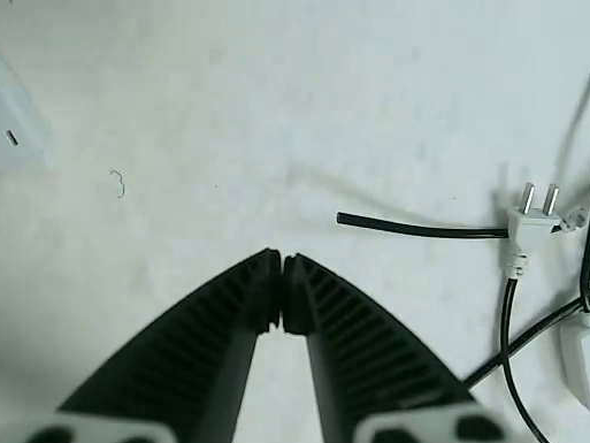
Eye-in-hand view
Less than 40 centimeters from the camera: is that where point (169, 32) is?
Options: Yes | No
Yes
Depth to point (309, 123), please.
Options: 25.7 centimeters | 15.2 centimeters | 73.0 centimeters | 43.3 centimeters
25.7 centimeters
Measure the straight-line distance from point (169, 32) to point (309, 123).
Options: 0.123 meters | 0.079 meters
0.079 meters
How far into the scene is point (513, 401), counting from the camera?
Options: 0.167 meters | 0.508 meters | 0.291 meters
0.291 meters
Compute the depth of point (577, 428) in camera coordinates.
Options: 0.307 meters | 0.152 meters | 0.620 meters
0.307 meters
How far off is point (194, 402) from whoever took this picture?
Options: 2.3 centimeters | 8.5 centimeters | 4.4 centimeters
8.5 centimeters
